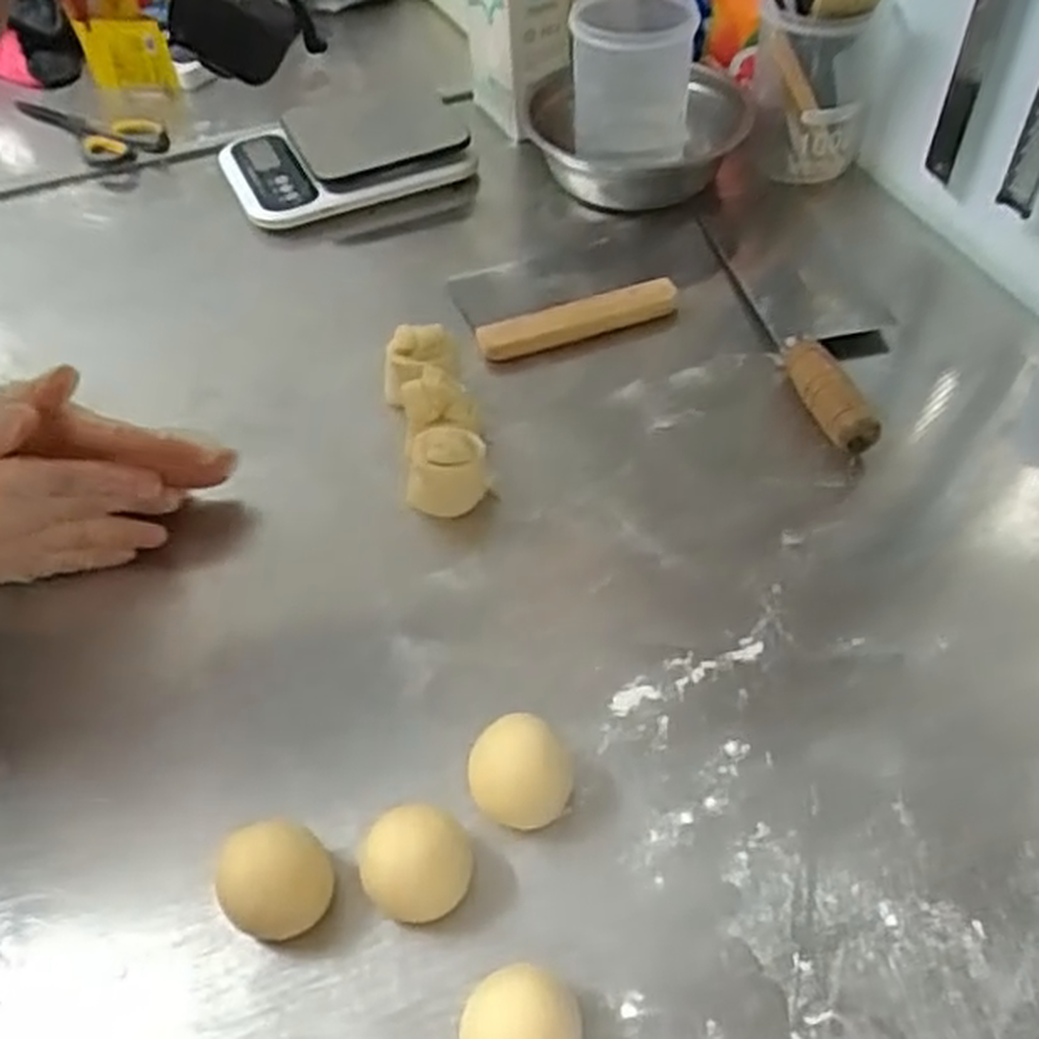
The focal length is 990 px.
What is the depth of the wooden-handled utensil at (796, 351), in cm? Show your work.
Edges: (704, 223), (846, 456)
Real size across the line of sight: about 18.8 cm
Apparent size = sqrt((846 - 704)^2 + (456 - 223)^2) = 273 px
Depth = focal length * real size / apparent size = 990 * 18.8 / 273 = 68.2 cm
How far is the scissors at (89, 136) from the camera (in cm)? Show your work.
Edges: (18, 111), (168, 134)
Real size across the line of sight: about 14.5 cm
Apparent size = sqrt((168 - 18)^2 + (134 - 111)^2) = 152 px
Depth = focal length * real size / apparent size = 990 * 14.5 / 152 = 94.4 cm
